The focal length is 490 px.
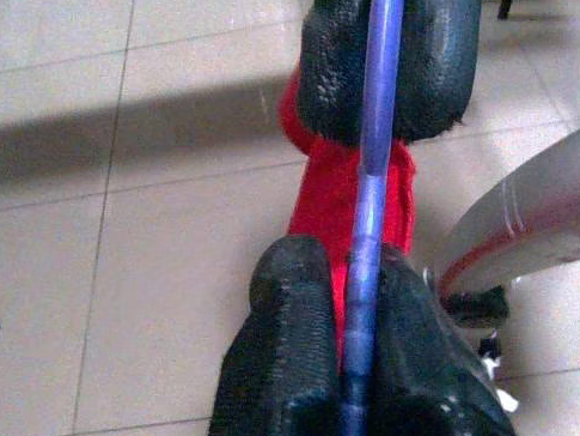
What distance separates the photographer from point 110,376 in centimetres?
89.4

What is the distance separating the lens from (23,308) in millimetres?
980

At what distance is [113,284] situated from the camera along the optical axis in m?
0.990

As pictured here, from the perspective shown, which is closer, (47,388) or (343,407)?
(343,407)

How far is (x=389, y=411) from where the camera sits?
62mm

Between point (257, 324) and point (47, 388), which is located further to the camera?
point (47, 388)

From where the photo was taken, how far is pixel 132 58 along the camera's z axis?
4.460 ft

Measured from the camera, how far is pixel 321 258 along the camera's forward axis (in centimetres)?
8.3

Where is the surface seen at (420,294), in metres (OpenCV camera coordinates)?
(0.020, 0.011, 0.072)

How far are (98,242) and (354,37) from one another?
1.052m

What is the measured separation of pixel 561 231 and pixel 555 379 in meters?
0.529

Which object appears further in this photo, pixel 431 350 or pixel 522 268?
pixel 522 268

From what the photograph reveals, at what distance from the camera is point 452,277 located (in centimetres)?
56.8

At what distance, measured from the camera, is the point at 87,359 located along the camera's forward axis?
91.4 cm

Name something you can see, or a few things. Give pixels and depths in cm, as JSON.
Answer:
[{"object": "blue bar", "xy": [368, 235], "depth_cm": 7.8}]

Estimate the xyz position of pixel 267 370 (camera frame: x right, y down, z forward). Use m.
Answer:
(-0.003, 0.020, 0.062)

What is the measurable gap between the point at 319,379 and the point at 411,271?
0.027 meters

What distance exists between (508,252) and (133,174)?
0.891m
